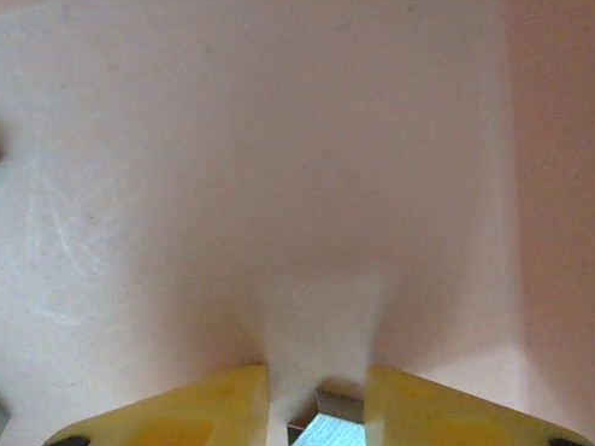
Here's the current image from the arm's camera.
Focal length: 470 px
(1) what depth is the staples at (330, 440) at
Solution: Roughly 9.8cm.
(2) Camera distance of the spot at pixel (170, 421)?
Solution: Roughly 7.1cm.
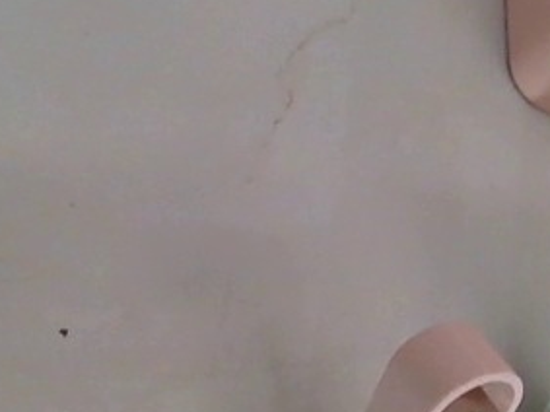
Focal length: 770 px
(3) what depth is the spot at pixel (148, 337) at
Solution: Roughly 18.3cm.
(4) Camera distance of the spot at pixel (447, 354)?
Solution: Roughly 14.1cm.
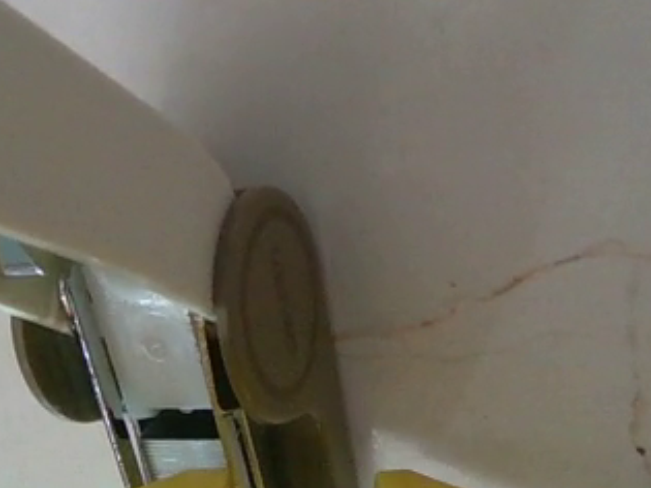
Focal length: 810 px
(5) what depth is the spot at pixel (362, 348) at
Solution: Roughly 10.2cm.
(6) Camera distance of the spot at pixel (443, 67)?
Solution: Roughly 8.9cm.
